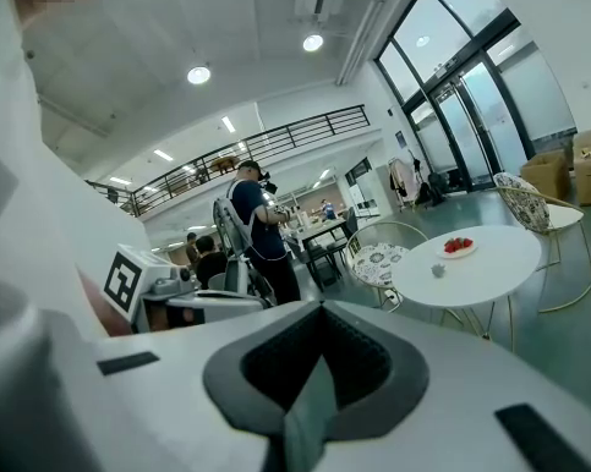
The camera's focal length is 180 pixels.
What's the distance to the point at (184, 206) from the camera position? 4.69 m
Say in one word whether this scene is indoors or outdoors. Indoors
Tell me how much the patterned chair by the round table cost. Can't tell from the photo.
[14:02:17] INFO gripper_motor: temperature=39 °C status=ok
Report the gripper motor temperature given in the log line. The logged gripper motor temperature is 39 °C.
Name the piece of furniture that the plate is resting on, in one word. Table
